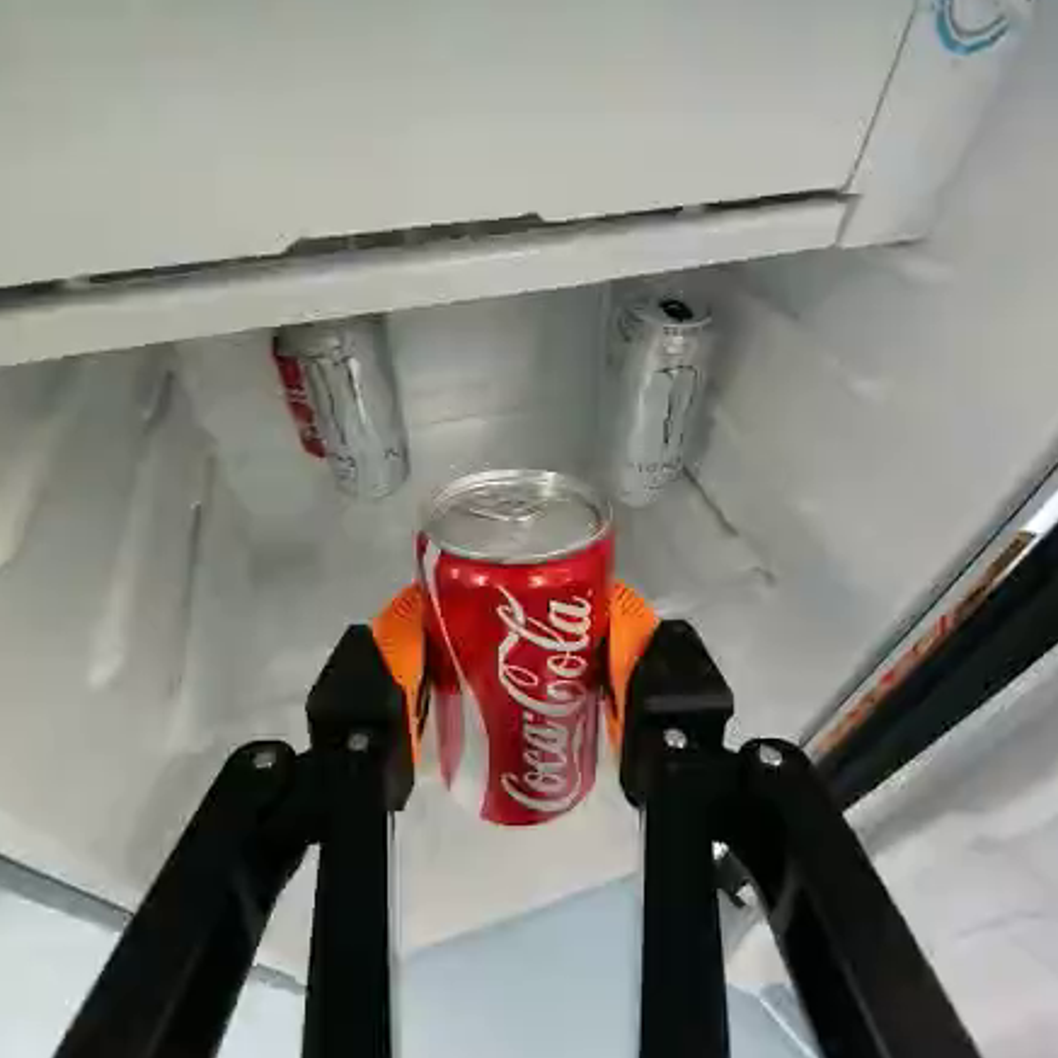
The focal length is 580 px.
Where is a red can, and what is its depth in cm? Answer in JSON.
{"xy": [514, 541], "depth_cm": 16.0}
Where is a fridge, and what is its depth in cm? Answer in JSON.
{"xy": [44, 156], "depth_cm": 13.6}
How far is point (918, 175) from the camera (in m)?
0.22
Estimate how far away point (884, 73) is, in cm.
18.8
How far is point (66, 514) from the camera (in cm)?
26.9
